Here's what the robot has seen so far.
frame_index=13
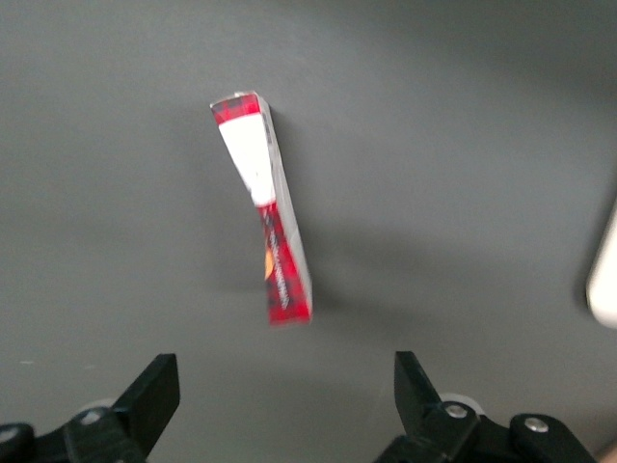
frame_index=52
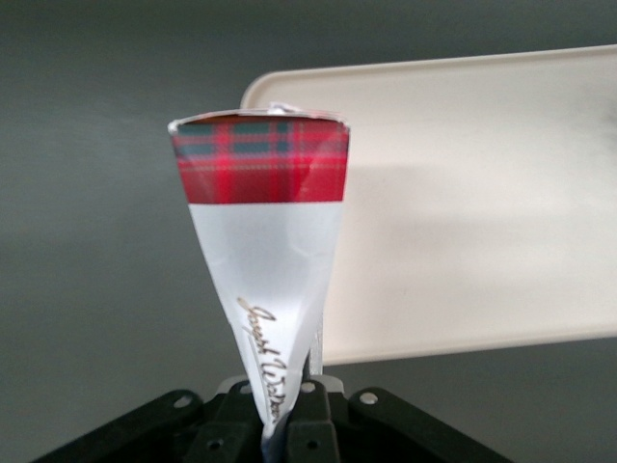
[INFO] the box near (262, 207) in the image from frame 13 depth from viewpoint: 32 cm.
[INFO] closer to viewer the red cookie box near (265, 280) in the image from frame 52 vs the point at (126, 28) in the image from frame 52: The red cookie box near (265, 280) in the image from frame 52.
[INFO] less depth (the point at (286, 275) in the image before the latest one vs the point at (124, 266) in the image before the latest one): The point at (286, 275) in the image before the latest one.
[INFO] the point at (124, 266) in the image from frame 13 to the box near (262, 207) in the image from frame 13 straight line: 24 cm.
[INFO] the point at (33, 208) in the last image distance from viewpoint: 33 cm.
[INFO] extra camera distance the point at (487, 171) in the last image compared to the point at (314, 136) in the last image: 25 cm.
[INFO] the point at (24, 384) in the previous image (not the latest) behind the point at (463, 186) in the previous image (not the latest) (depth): 8 cm.
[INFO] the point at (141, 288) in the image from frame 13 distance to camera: 46 cm.
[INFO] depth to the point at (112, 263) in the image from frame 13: 46 cm.
